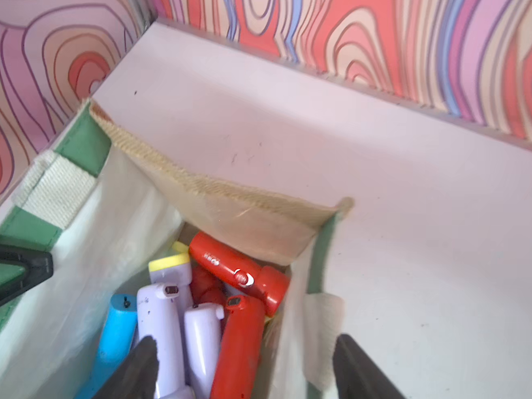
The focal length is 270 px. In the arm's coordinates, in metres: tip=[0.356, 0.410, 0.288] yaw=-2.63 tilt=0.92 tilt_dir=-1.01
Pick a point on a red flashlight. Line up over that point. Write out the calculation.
Red flashlight: at (263, 283)
Where the gripper would land: (257, 344)
Gap right in the picture ≈ 0.008 m
Gap up in the picture ≈ 0.054 m
Picture right, in the arm's axes = (cos(yaw), sin(yaw)) = (cos(-2.63), sin(-2.63)) = (-0.872, -0.490)
Picture up, in the arm's axes = (-sin(yaw), cos(yaw)) = (0.490, -0.872)
Move = gap right · picture right + gap up · picture up = 0.008 · (-0.872, -0.490) + 0.054 · (0.490, -0.872) = (0.019, -0.051) m
New position = tip + move = (0.356, 0.410) + (0.019, -0.051) = (0.375, 0.359) m
Distance to move = √(0.019² + (-0.051)²) = 0.054 m
Lined up before moving (within 0.02 m)? 0.054 ≥ 0.02, so no
